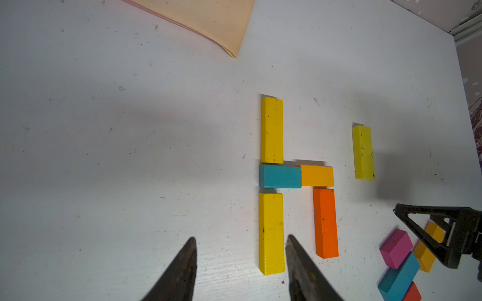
Compared to 1 cm, is the yellow wooden plank at [362, 133] wider? Yes or no?
Yes.
How far is the yellow wooden plank at [362, 133] from the yellow block at [272, 231] in cm?
Around 23.2 cm.
The orange block at [323, 196] width in cm?
Around 3.2 cm.
Tell me how wide the yellow block at [272, 231] is. Give it in cm.
Around 3.2 cm.
To pick up the teal block at [277, 176], how wide is it across in cm?
Around 2.9 cm.
How long would the yellow wooden plank at [362, 133] be if I held it up to a ruler in cm?
Around 8.9 cm.
